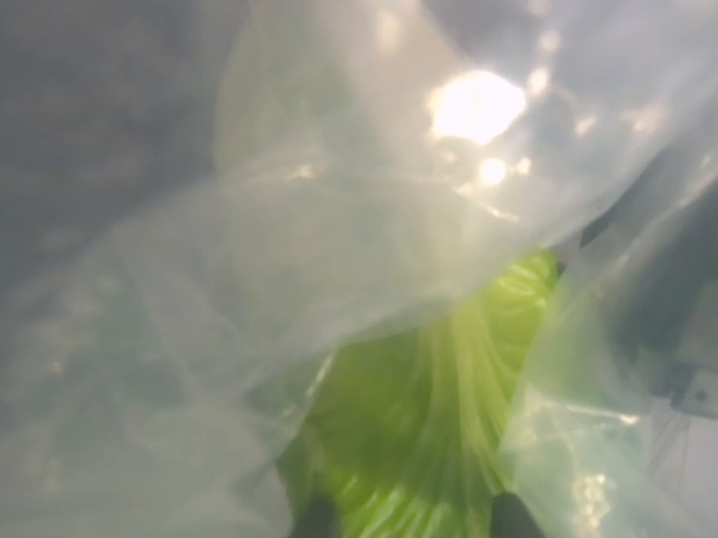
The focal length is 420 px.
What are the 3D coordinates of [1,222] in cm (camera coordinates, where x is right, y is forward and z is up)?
(-8.8, 11.6, 1.1)

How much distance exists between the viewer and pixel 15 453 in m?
0.124

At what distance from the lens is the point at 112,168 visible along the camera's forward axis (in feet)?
0.417

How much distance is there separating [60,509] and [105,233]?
7.7 cm

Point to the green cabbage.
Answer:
(424,409)

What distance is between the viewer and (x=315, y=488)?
89mm

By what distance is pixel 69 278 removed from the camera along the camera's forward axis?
4.93 inches

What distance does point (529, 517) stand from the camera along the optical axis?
0.260 feet

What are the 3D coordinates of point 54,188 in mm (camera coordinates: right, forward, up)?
(-79, 121, 19)

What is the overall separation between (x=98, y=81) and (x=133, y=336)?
6.7 cm

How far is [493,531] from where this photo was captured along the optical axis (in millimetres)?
81

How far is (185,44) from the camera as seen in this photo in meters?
0.133

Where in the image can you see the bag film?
(322, 207)

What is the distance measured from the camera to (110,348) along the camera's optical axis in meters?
0.133

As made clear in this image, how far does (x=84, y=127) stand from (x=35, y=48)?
0.018 metres

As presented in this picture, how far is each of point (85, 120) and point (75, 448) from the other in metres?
0.087
